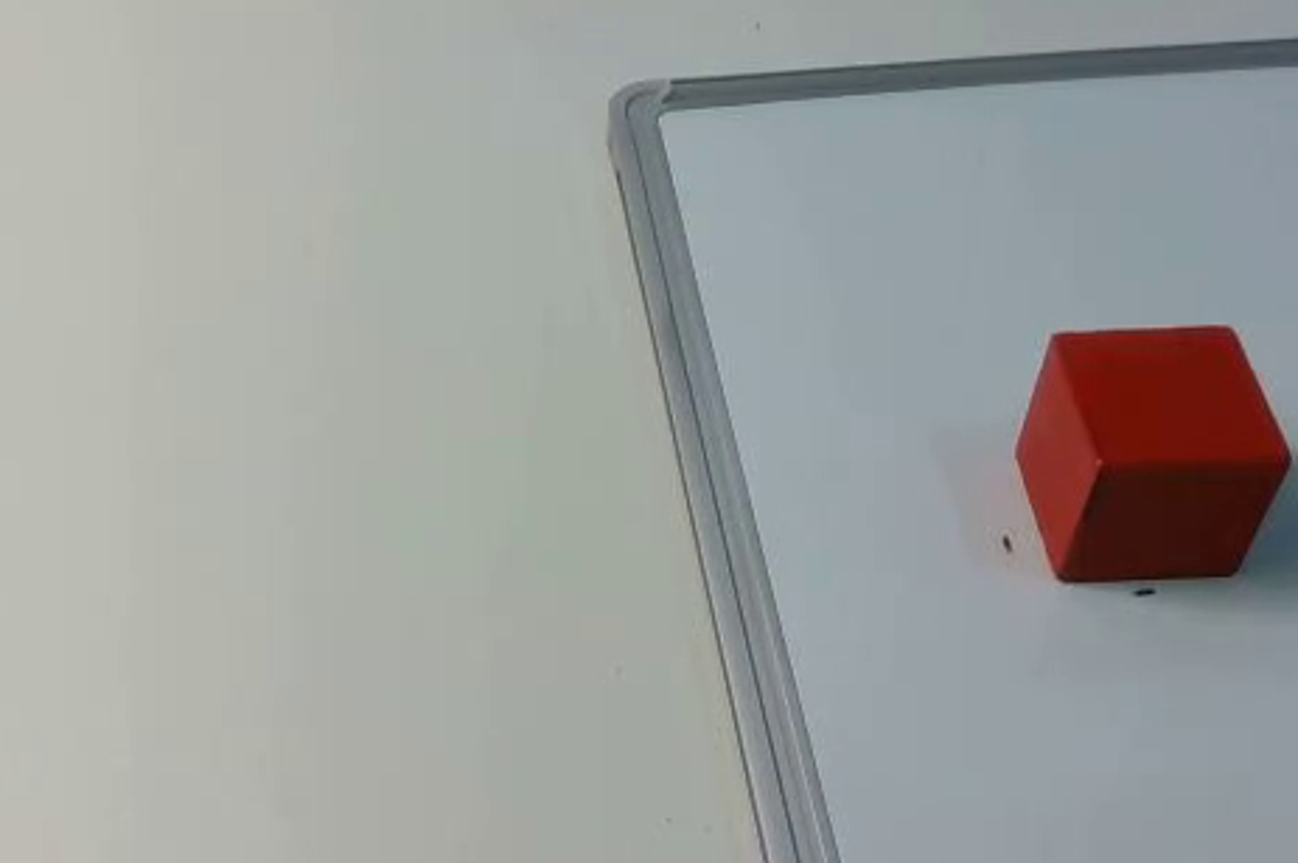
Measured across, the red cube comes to 7.3 cm.
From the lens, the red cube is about 44.1 cm away.
